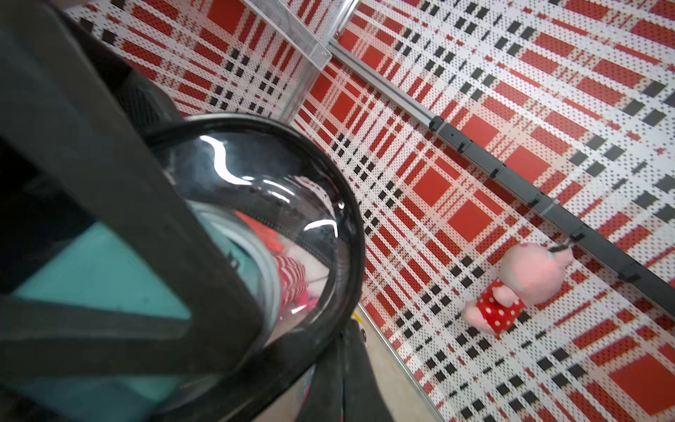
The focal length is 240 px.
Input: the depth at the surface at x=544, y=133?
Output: Maybe 46.9 cm.
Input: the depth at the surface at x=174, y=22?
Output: Maybe 52.2 cm.
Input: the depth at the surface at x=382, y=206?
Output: Maybe 66.9 cm.
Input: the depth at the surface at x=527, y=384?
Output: Maybe 48.3 cm.
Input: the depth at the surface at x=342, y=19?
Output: Maybe 72.5 cm.
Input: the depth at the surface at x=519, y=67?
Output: Maybe 49.6 cm.
